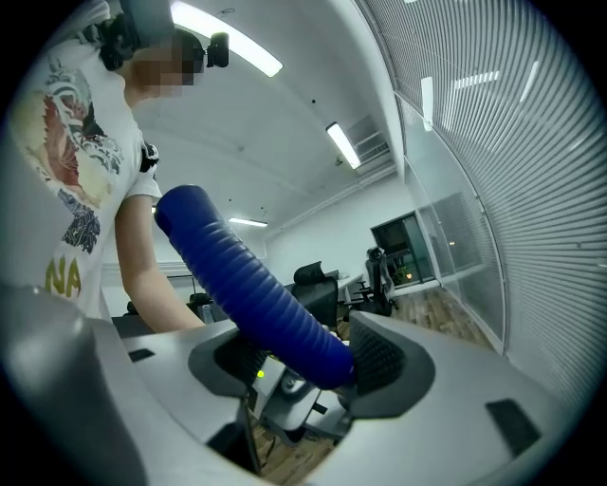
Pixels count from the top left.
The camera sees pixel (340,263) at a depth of 13.2 feet.
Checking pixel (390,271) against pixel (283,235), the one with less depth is pixel (390,271).
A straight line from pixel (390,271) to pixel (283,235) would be 12.1 feet long.
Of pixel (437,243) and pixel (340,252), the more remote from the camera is pixel (340,252).
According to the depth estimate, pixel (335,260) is 13.4 feet from the camera.
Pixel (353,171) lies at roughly 11.9 feet from the camera.
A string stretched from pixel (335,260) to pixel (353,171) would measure 8.5 feet.
